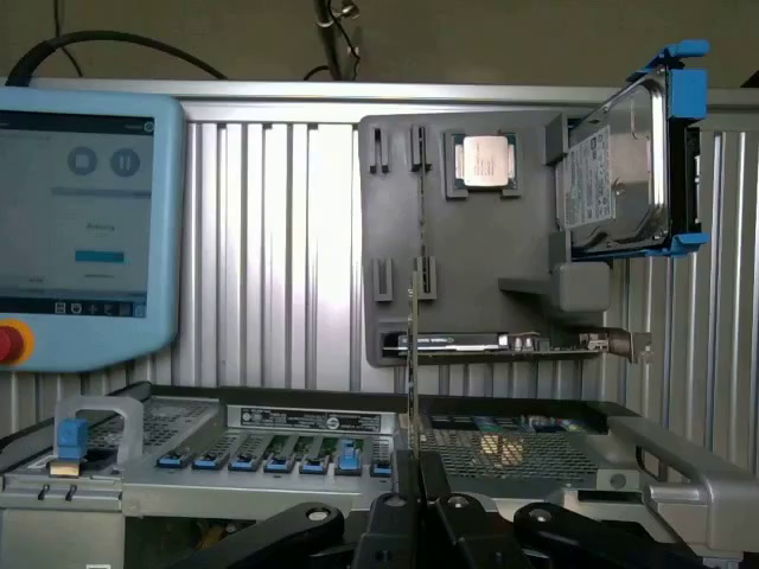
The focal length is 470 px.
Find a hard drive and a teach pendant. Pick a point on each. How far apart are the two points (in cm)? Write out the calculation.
Hard drive: at (617, 166), depth ≈ 29.6 cm
Teach pendant: at (82, 202), depth ≈ 37.8 cm
Difference in the image plane ≈ 39.5 cm
Depth difference = 37.8 - 29.6 = 8.2 cm
Distance = √(difference in the image plane² + depth difference²) = √(39.5² + 8.2²) = 40.3 cm
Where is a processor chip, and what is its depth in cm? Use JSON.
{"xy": [484, 161], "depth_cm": 38.9}
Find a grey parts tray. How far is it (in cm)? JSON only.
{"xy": [522, 248], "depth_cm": 40.5}
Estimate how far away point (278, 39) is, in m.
1.259
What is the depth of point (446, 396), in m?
0.410
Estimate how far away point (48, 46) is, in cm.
40.4
